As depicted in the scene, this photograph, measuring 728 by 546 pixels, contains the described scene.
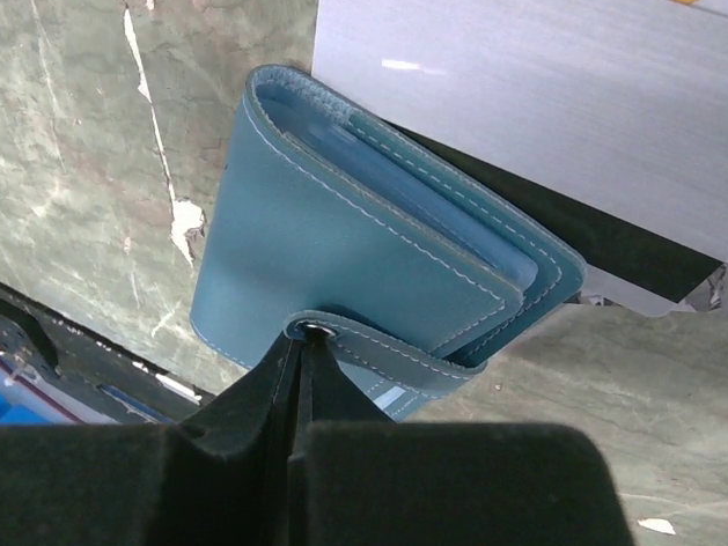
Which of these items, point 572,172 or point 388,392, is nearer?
point 572,172

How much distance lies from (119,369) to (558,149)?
278 millimetres

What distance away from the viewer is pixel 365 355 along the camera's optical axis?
0.405 feet

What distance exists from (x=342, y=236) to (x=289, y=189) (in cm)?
1.4

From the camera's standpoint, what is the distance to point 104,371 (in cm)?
30.4

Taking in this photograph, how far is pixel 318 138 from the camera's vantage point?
96 mm

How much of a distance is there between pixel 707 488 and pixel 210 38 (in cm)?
16.0

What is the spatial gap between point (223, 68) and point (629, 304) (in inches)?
3.73

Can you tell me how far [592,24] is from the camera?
0.072 meters

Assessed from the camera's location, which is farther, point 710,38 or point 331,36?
point 331,36

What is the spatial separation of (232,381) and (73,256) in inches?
3.42

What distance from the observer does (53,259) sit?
0.215m

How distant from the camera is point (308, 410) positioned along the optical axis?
83mm

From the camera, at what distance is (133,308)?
0.701ft

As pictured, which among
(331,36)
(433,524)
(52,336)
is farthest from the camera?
(52,336)

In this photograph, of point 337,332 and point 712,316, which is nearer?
point 712,316

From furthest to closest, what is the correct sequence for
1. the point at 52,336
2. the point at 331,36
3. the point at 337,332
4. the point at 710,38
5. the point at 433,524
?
the point at 52,336 > the point at 337,332 > the point at 331,36 > the point at 710,38 > the point at 433,524

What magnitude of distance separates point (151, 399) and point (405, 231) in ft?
0.875

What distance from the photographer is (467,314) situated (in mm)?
103

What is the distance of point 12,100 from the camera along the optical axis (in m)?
0.142

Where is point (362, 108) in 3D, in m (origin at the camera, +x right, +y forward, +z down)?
(0.000, 0.094, -0.031)

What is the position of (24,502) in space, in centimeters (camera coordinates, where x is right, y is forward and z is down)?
(-2.0, 2.8, 1.4)

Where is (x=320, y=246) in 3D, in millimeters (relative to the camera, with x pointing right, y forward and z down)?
(-10, 106, -6)
